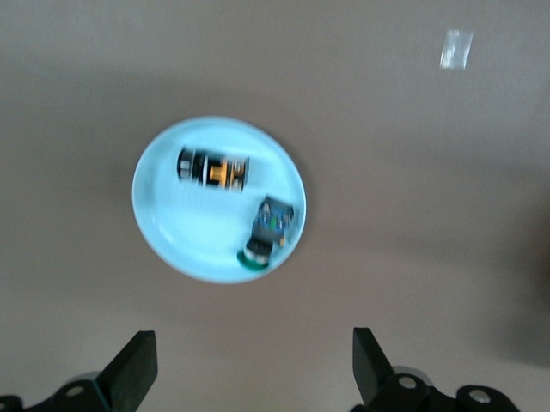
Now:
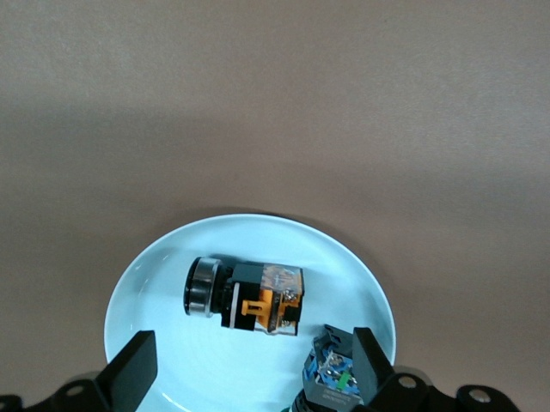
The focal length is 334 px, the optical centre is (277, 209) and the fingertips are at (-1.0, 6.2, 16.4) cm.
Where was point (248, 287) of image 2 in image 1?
[213, 162]
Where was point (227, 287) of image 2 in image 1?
[201, 161]
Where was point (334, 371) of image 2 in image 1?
[267, 218]
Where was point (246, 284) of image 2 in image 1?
[212, 161]
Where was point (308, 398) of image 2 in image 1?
[252, 235]
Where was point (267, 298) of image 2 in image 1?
[224, 168]
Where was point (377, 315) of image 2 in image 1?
[297, 189]
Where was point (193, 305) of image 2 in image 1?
[182, 172]
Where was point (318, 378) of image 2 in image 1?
[258, 224]
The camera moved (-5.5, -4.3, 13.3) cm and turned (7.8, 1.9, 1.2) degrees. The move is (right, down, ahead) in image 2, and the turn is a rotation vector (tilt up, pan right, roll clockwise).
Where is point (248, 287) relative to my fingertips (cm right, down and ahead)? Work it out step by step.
In image 1: (213, 162)
Lens distortion: small
Without the rotation = (213, 162) rotated by (-7.8, -1.9, -1.2) degrees = (202, 209)
Disparity in y = 209 - 287 = -78 px
Pixels from centre = 209 - 209 = 0 px
Depth = (focal length * move down - pixels from centre * move ahead) / disparity = (334 * (-4.3) - 0 * 13.3) / (-78) = (-1436.2 - 0) / (-78) = -1436.2 / (-78) = 18.4 cm
Right of the camera = (x - centre x) * depth / focal length = (248 - 277) * 18.4 / 334 = -1.6 cm
Down from the camera = (y - centre y) * depth / focal length = (287 - 209) * 18.4 / 334 = 4.3 cm
From the fingertips = (right, down, depth) - fingertips = (-1.6, 4.3, 18.4) - (-1.0, 6.2, 16.4) = (-0.6, -1.9, 2.0) cm
Would the fingertips close on that exact spot? no
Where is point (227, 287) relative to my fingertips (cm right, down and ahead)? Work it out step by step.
In image 1: (201, 161)
Lens distortion: small
Without the rotation = (201, 161) rotated by (-7.8, -1.9, -1.2) degrees = (190, 208)
Disparity in y = 208 - 287 = -79 px
Pixels from centre = 208 - 209 = -1 px
Depth = (focal length * move down - pixels from centre * move ahead) / disparity = (334 * (-4.3) - (-1) * 13.3) / (-79) = (-1436.2 - (-13.3)) / (-79) = -1422.9 / (-79) = 18.0 cm
Right of the camera = (x - centre x) * depth / focal length = (227 - 277) * 18.0 / 334 = -2.7 cm
Down from the camera = (y - centre y) * depth / focal length = (287 - 209) * 18.0 / 334 = 4.2 cm
From the fingertips = (right, down, depth) - fingertips = (-2.7, 4.2, 18.0) - (-1.0, 6.2, 16.4) = (-1.7, -2.0, 1.6) cm
Would the fingertips close on that exact spot? no
